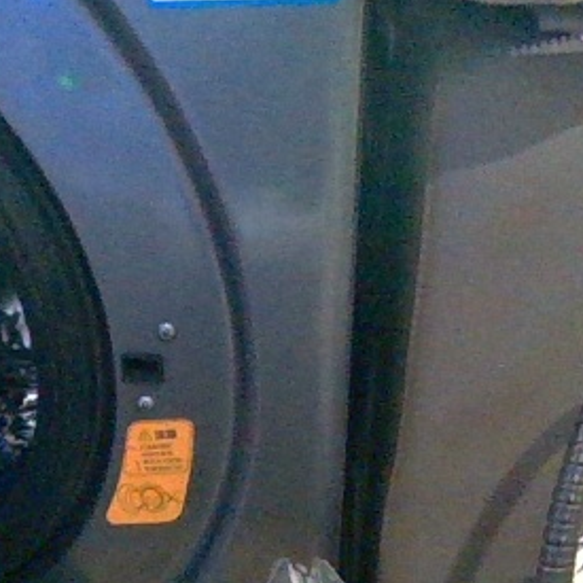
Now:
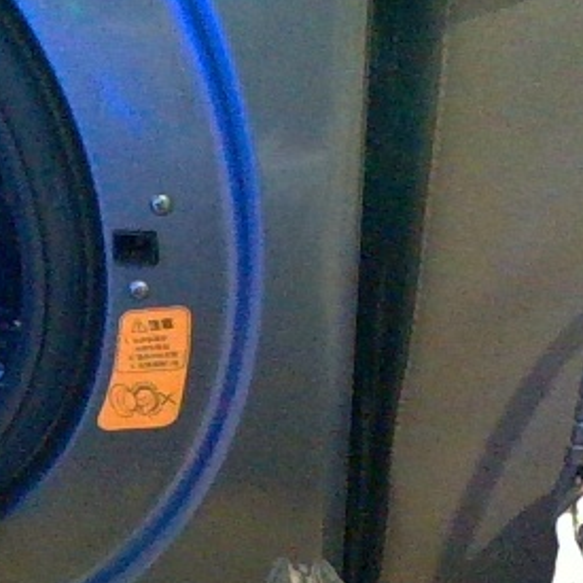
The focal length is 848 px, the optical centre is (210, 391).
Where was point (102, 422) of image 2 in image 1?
[111, 517]
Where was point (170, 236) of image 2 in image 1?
[175, 358]
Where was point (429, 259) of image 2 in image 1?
[414, 376]
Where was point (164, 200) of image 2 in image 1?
[169, 328]
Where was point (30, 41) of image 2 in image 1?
[47, 189]
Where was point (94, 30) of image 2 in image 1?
[106, 183]
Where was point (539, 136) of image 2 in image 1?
[516, 273]
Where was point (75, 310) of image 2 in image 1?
[86, 419]
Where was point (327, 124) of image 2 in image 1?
[320, 265]
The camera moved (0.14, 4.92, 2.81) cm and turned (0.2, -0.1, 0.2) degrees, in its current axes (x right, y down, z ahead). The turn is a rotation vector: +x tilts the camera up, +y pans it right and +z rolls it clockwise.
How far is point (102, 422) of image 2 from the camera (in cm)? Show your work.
Match in image 1: (111, 517)
Lens distortion: small
Without the rotation = (111, 517) rotated by (-0.2, 0.1, -0.2) degrees = (113, 520)
Parallax in y = 520 - 422 = 98 px
Pixels from centre = 520 - 391 = 129 px
Depth = (focal length · move down - pixels from centre · move ahead) / parallax = (848 · 4.92 - 129 · 2.81) / 98 = (4172.16 - 362.49) / 98 = 3809.67 / 98 = 38.9 cm
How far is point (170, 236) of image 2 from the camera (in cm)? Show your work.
Match in image 1: (175, 358)
Lens distortion: small
Without the rotation = (175, 358) rotated by (-0.2, 0.1, -0.2) degrees = (176, 361)
Parallax in y = 361 - 236 = 125 px
Pixels from centre = 361 - 391 = -30 px
Depth = (focal length · move down - pixels from centre · move ahead) / parallax = (848 · 4.92 - (-30) · 2.81) / 125 = (4172.16 - (-84.3)) / 125 = 4256.46 / 125 = 34.1 cm
